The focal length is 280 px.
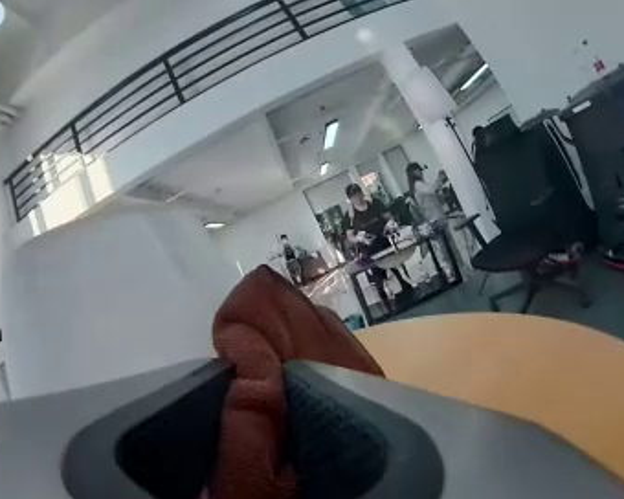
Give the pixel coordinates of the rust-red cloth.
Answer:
(246, 483)

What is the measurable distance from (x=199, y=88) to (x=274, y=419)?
3197 mm

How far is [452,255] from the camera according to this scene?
2.388 metres

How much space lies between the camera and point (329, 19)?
7.969 feet

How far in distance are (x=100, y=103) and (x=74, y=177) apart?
0.950 meters

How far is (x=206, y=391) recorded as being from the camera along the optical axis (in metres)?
0.084

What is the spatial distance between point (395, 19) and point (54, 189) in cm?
433.1

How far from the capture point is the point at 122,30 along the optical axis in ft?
7.607

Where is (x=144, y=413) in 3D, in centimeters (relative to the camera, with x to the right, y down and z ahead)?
(-4.2, 4.5, 5.9)

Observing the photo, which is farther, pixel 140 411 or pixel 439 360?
pixel 439 360

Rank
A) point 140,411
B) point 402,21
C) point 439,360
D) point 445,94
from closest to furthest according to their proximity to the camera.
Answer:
1. point 140,411
2. point 439,360
3. point 445,94
4. point 402,21

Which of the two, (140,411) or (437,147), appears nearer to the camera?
(140,411)

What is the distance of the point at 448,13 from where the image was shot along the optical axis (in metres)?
2.180

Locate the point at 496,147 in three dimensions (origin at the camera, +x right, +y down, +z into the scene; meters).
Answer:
(1.198, -0.618, 1.593)

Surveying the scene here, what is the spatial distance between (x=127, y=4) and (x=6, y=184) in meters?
3.100

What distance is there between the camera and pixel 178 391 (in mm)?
74

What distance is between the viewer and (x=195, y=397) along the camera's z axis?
0.078 metres

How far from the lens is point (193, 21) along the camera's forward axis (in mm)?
2389
